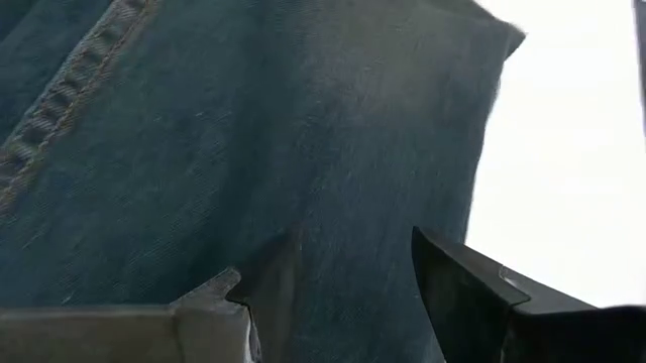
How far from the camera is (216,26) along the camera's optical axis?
15.9cm

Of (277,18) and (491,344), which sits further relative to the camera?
(277,18)

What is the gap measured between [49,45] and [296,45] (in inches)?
4.29

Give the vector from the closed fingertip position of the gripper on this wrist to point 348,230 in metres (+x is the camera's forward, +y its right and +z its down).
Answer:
(0.027, -0.001, 0.000)

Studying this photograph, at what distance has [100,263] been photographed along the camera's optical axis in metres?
0.117

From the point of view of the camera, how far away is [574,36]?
29.5 cm

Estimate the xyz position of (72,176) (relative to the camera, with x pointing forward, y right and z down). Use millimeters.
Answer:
(126, -99, -3)

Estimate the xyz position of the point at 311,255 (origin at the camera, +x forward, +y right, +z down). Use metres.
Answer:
(0.129, -0.006, 0.028)

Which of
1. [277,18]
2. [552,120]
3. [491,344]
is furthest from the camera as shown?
[552,120]

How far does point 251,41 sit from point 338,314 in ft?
0.428

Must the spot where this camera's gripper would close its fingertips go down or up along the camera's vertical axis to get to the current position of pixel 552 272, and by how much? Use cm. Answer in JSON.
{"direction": "down", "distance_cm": 3.8}

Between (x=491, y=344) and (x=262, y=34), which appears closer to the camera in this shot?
(x=491, y=344)

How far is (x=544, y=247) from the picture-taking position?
213 millimetres

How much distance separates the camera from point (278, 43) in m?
0.161

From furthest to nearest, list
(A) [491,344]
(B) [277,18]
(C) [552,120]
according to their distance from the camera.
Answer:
(C) [552,120] → (B) [277,18] → (A) [491,344]

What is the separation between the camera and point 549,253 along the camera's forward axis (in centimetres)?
21.2

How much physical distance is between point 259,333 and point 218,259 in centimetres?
6.6

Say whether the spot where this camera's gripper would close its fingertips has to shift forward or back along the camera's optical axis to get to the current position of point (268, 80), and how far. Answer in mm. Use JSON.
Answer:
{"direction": "forward", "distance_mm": 44}

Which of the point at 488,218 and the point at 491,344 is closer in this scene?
the point at 491,344

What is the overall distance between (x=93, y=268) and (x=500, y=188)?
0.747 ft

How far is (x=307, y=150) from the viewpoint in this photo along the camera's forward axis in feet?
0.479

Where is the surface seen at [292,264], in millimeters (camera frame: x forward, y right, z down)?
(90, -9, 22)

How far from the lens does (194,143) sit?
138 mm

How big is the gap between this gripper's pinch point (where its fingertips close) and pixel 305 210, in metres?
0.034

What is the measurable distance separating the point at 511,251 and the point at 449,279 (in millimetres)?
154

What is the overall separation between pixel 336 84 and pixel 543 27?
0.805 ft

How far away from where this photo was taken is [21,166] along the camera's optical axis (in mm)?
122
